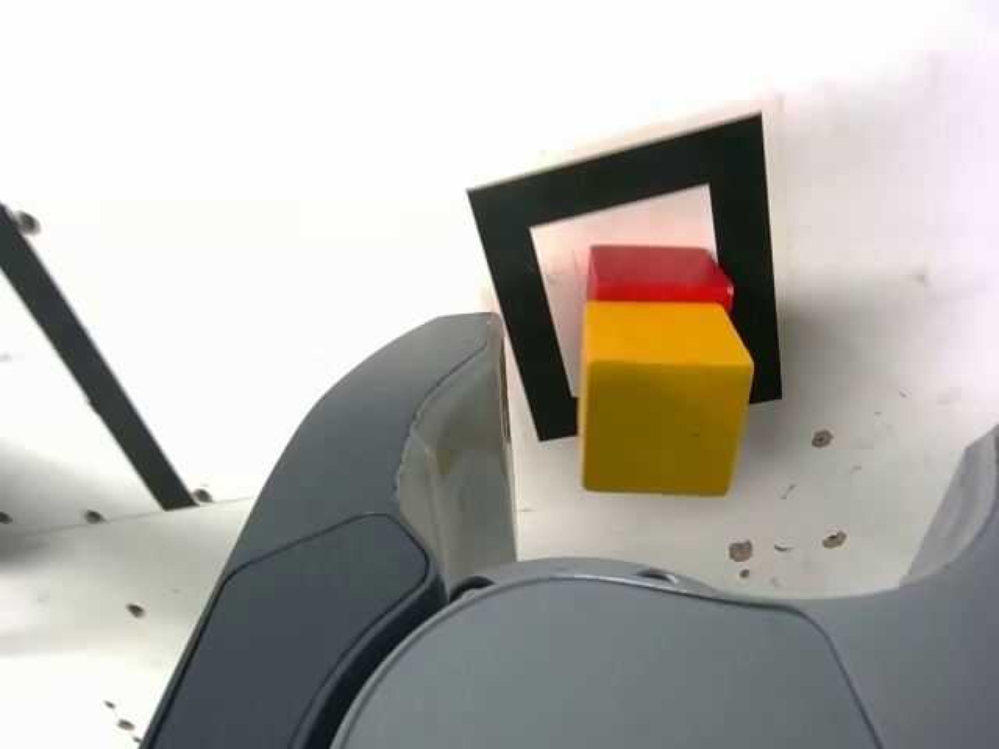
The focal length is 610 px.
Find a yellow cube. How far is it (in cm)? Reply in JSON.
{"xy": [667, 365], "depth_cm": 14.8}
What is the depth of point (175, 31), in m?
0.194
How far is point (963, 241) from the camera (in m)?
0.203
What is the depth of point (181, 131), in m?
0.209
